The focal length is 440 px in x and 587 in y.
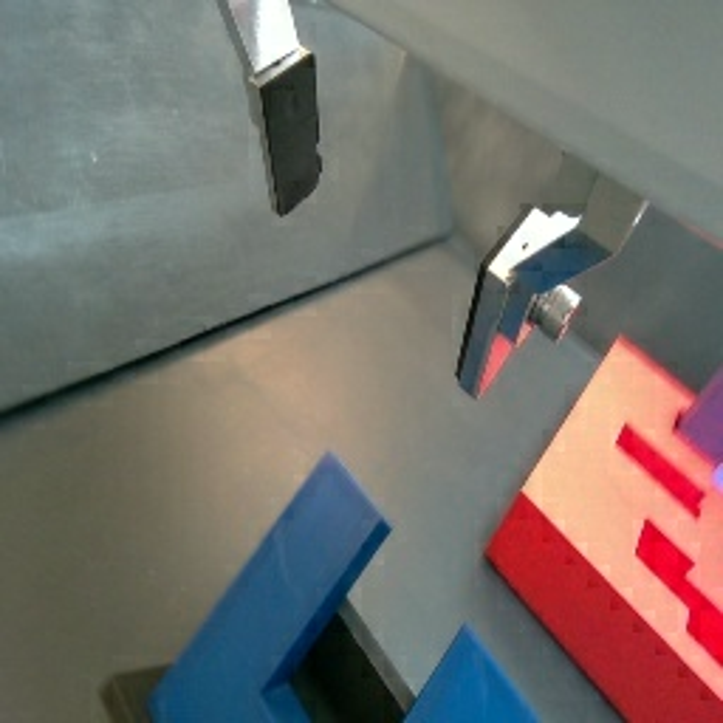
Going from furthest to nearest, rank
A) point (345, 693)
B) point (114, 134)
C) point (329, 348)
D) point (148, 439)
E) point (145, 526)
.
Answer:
point (329, 348)
point (114, 134)
point (148, 439)
point (145, 526)
point (345, 693)

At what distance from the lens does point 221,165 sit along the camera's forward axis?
0.351 metres

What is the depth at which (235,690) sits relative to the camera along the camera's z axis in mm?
158

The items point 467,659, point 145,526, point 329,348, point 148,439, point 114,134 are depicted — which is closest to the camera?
point 467,659

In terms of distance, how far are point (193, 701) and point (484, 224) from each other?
0.505m

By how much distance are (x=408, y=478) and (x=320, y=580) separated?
0.509 feet

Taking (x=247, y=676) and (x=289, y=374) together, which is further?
(x=289, y=374)

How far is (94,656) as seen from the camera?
19.4 cm

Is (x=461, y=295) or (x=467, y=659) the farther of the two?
(x=461, y=295)

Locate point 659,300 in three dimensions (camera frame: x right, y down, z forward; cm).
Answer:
(31.9, -4.7, 45.5)

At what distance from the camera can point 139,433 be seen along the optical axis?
0.878ft

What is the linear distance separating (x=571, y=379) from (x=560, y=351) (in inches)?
1.41

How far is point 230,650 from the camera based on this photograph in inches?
6.38

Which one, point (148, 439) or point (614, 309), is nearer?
point (148, 439)

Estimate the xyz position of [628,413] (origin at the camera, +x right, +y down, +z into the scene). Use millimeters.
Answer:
(214, 31, 340)

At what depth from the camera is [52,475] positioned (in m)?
0.236

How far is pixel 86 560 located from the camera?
0.216 meters

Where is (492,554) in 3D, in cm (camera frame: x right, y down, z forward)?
(8.9, 9.3, 28.1)

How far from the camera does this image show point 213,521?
0.249m

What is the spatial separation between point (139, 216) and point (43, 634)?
199 millimetres

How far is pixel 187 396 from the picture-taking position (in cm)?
29.5

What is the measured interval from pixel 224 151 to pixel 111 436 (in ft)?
0.624

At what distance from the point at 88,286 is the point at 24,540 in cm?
12.0
